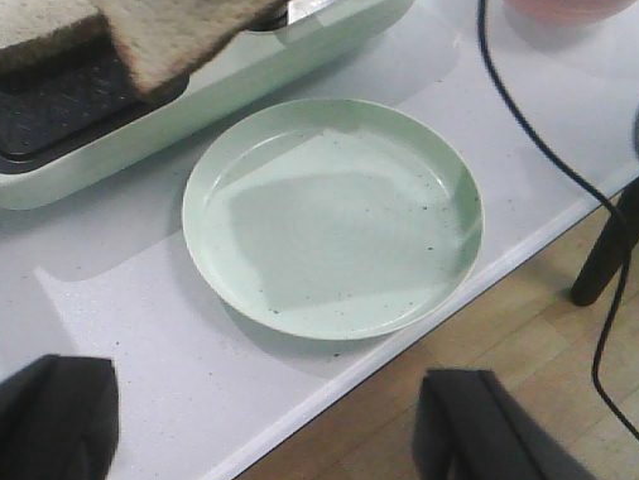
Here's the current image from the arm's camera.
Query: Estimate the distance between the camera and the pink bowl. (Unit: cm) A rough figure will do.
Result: 45
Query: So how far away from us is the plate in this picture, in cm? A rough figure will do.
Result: 40
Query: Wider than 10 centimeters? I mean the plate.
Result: yes
